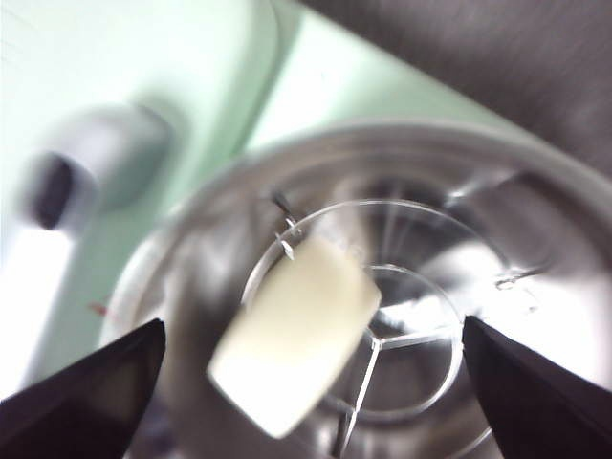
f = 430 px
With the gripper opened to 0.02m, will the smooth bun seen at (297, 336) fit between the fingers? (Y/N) N
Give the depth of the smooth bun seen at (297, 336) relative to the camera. About 13.3cm
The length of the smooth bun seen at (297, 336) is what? About 6.2cm
